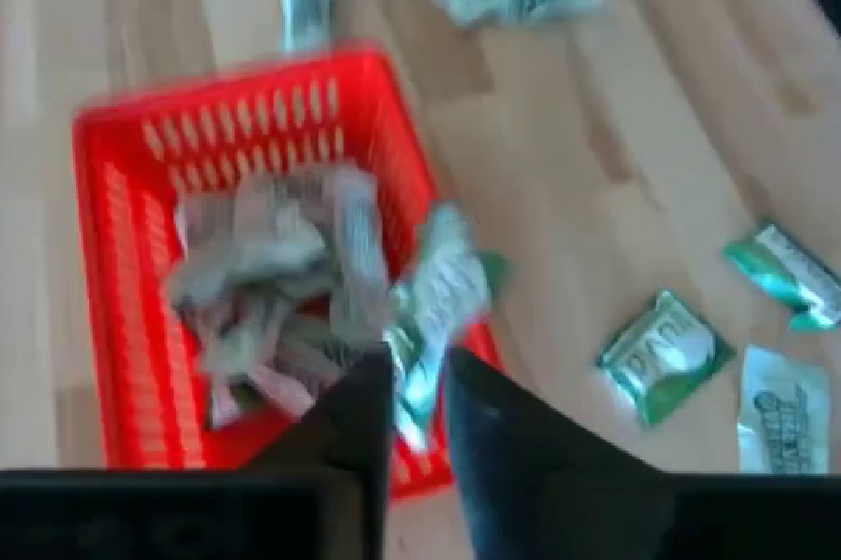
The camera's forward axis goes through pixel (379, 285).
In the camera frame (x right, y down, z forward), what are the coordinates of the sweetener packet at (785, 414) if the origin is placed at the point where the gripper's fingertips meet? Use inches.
(5.8, 1.2, 3.3)
